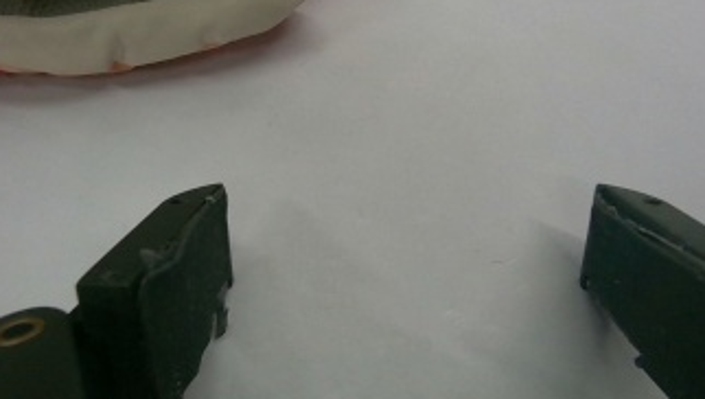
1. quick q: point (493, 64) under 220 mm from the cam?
yes
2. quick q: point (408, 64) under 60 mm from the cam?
no
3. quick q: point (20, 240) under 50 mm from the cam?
no
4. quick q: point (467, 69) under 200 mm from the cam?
yes
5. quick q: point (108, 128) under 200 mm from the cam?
yes
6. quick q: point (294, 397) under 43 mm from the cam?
no
